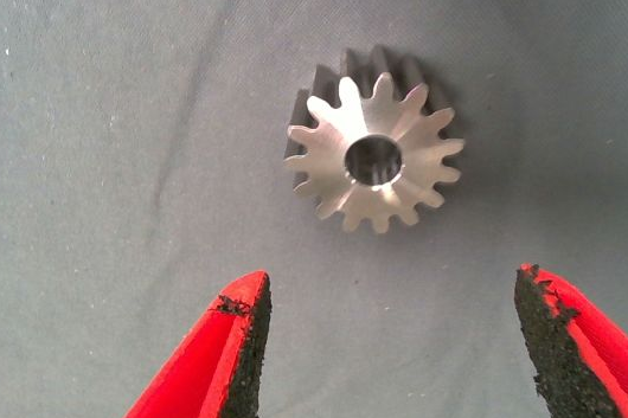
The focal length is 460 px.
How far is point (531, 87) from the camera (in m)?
0.152
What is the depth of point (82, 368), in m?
0.205
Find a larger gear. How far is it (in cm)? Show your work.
Location: (373, 159)
Edges: (316, 77), (416, 205)
Span in pixels = √((416 − 316)² + (205 − 77)²) = 162 px
Actual span ≈ 5.2 cm
Depth = focal length × actual span / span in pixels = 460 × 5.2 / 162 = 14.8 cm
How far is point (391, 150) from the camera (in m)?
0.144
